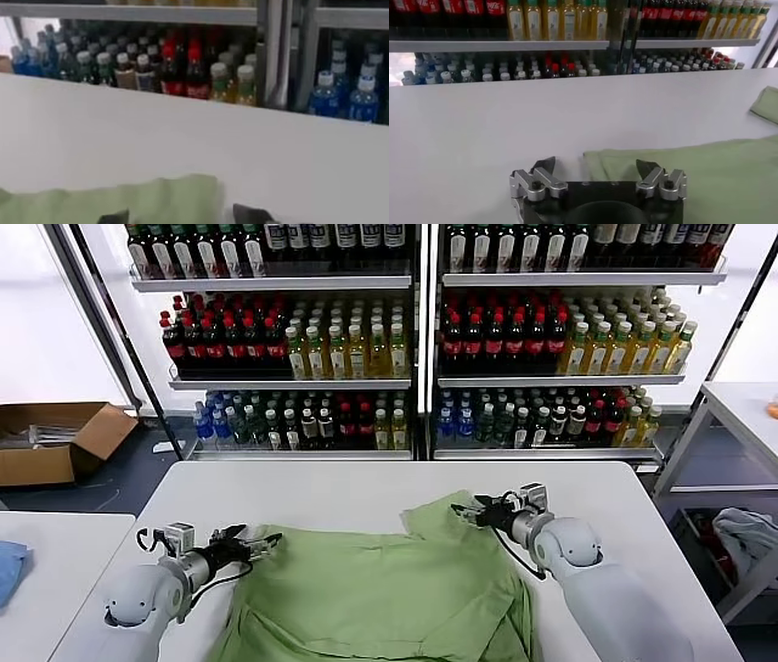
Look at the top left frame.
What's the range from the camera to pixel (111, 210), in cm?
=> 23.3
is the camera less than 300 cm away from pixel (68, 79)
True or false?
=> True
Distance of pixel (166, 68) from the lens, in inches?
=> 38.1
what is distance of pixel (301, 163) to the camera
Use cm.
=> 25.7
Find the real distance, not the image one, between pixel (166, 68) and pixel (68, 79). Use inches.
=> 14.9
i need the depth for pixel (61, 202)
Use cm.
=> 24.2
